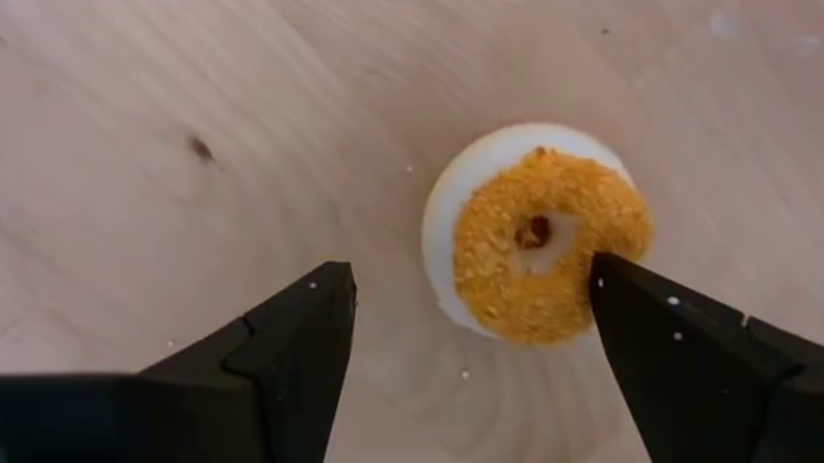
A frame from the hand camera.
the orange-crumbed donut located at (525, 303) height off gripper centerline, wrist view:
down 2 mm
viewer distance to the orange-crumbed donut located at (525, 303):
102 mm
